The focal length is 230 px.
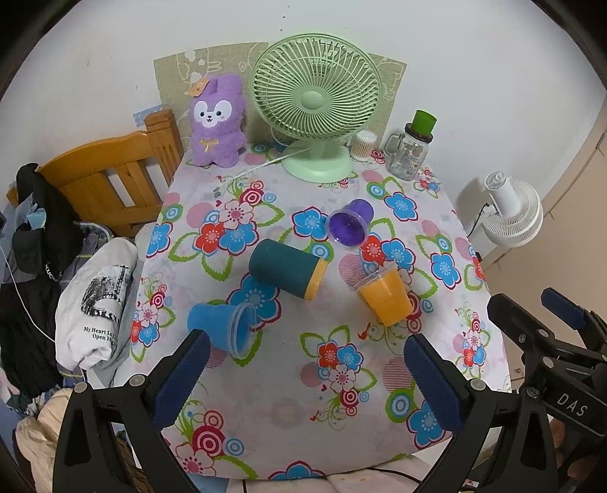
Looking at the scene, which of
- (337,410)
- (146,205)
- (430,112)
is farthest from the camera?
(146,205)

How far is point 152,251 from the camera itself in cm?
37.7

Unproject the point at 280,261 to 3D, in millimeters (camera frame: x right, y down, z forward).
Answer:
(-36, -4, 333)

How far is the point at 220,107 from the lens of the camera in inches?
15.52

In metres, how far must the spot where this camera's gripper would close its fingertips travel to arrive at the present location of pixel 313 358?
0.216

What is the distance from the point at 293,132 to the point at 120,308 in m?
0.547

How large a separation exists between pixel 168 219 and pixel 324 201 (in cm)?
33.0

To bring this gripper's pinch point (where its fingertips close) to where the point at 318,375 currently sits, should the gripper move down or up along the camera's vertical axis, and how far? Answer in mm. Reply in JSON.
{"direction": "down", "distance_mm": 125}

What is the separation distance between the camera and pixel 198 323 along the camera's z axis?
0.276 metres

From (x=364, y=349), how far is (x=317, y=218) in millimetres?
255

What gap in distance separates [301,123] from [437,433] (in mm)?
567

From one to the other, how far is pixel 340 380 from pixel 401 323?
0.140 meters

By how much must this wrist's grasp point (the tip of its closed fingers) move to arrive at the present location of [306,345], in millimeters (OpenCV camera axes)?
(1, 84, 199)

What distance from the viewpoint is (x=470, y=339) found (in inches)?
13.70

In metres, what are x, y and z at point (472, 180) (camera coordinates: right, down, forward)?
(0.673, -0.338, 0.718)

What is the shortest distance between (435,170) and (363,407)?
2.523 feet

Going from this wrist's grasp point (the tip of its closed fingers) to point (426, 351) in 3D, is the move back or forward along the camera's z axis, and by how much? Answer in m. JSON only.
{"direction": "back", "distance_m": 0.041}

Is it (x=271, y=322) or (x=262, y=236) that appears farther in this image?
(x=262, y=236)

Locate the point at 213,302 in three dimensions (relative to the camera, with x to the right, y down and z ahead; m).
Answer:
(-0.145, 0.059, 0.346)

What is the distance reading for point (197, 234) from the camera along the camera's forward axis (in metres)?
0.405

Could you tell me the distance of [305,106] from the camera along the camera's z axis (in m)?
0.304

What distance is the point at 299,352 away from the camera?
32.3cm

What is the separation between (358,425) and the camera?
0.896 ft

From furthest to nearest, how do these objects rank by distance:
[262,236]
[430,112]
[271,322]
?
[430,112] > [262,236] > [271,322]

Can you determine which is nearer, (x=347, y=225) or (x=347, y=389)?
(x=347, y=389)

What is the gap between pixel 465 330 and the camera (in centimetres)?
35.6

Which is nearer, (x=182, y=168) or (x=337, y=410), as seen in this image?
(x=337, y=410)
